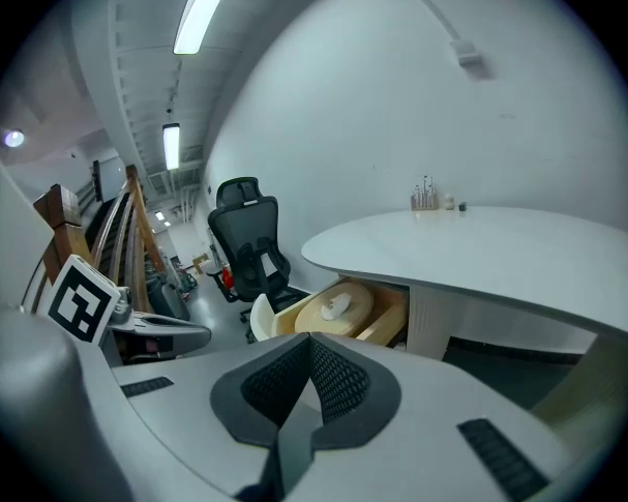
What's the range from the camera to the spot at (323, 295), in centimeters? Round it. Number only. 43
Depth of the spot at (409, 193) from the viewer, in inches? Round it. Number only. 23
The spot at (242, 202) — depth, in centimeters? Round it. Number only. 88
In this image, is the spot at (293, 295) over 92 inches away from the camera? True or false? False.
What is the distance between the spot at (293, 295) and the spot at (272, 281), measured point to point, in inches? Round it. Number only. 19
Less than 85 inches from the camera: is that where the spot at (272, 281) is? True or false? True.
